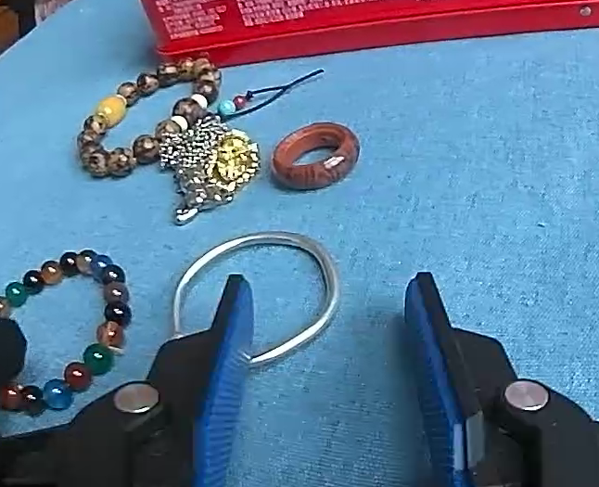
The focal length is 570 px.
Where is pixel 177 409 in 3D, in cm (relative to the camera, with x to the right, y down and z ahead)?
(-1.9, 2.6, 8.4)

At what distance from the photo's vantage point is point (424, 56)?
224mm

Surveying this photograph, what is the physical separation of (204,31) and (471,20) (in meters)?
0.13

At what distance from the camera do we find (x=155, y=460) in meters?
0.07

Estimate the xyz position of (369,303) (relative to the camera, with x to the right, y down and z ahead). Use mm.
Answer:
(17, 15, 142)

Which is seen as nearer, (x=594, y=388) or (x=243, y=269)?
(x=594, y=388)

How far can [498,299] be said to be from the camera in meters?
0.13

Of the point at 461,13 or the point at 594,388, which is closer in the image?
the point at 594,388

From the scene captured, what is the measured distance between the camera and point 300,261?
160 millimetres

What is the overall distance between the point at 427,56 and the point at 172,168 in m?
0.11

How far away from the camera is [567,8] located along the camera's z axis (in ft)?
0.66

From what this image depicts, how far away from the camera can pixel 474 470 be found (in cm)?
6.8

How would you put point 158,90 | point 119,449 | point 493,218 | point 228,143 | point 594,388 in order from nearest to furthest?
point 119,449
point 594,388
point 493,218
point 228,143
point 158,90

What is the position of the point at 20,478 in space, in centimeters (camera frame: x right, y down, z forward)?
(-4.0, 3.5, 7.0)

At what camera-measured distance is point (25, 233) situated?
0.702 feet

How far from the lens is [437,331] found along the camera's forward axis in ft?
0.31

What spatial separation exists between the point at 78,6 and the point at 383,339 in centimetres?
49.1

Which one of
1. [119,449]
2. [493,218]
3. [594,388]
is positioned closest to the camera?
[119,449]

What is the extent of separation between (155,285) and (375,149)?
8.4cm

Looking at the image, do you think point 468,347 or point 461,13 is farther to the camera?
point 461,13

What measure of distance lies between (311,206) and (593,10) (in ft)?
0.48

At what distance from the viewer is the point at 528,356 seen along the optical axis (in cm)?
11.7

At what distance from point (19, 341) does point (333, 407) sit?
0.08 m
